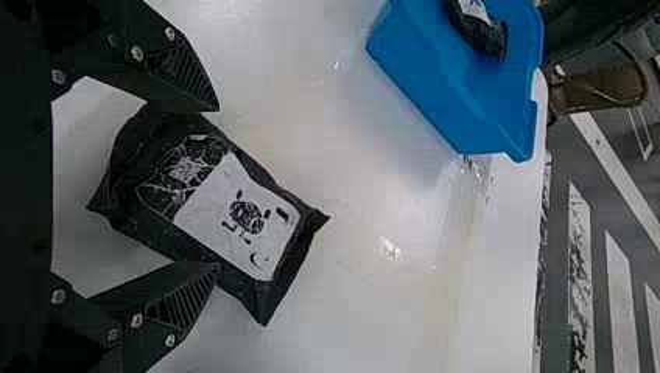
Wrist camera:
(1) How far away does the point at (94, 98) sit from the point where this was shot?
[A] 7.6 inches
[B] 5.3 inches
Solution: [A]
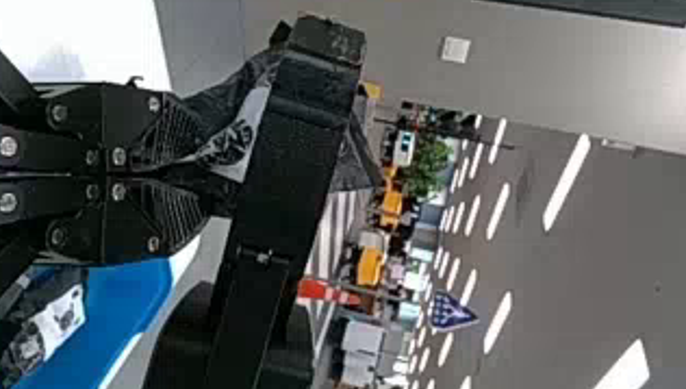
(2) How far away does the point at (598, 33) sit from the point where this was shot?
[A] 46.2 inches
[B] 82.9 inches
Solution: [B]
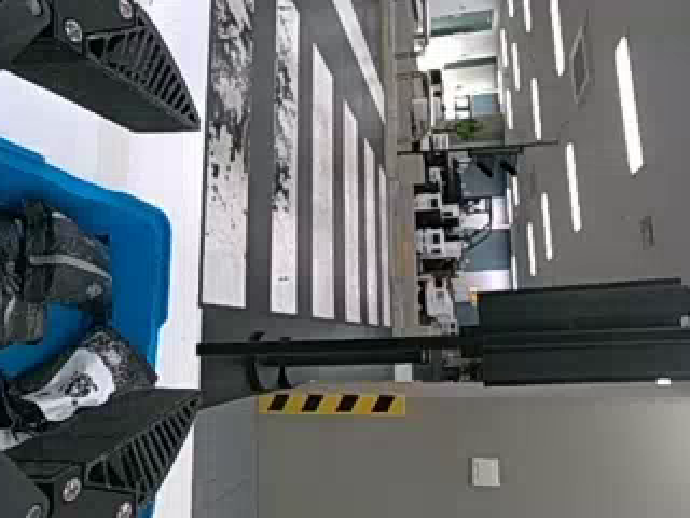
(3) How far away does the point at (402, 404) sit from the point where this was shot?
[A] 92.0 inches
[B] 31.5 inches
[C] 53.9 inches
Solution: [A]
